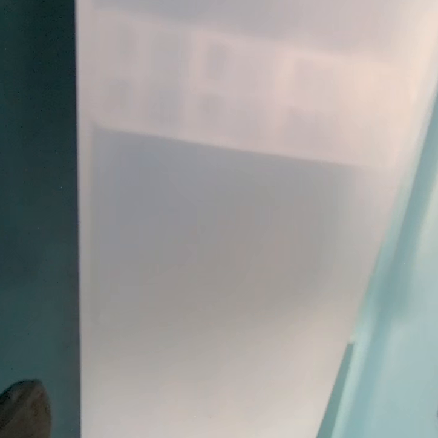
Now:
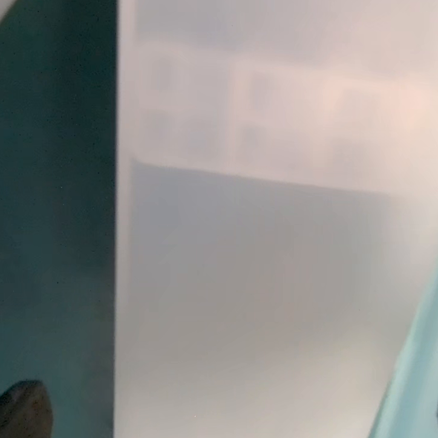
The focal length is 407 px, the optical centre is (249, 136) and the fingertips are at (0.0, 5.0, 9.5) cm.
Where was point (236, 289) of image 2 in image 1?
[198, 256]
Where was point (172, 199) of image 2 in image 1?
[134, 165]
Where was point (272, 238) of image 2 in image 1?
[232, 206]
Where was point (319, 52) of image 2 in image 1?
[270, 26]
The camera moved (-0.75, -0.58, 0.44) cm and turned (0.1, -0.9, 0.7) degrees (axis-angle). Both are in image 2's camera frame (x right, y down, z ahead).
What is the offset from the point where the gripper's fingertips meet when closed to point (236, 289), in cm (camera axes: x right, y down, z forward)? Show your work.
Match in image 1: (198, 256)
Lens distortion: small, but non-square pixels can throw off triangulation
Estimated depth: about 9.8 cm
Right of the camera: about -0.3 cm
Down from the camera: about 3.5 cm
Offset = (right, down, depth) - fingertips = (-0.3, 3.5, 9.8) - (0.0, 5.0, 9.5) = (-0.3, -1.5, 0.3) cm
Between the fingers? maybe
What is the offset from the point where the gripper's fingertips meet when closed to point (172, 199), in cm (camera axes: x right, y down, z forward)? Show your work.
Match in image 1: (134, 165)
Lens distortion: small, but non-square pixels can throw off triangulation
Estimated depth: about 8.8 cm
Right of the camera = (x - centre x) * depth / focal length = (172 - 249) * 8.8 / 407 = -1.7 cm
Down from the camera = (y - centre y) * depth / focal length = (199 - 136) * 8.8 / 407 = 1.4 cm
Offset = (right, down, depth) - fingertips = (-1.7, 1.4, 8.8) - (0.0, 5.0, 9.5) = (-1.7, -3.6, -0.7) cm
Between the fingers? no
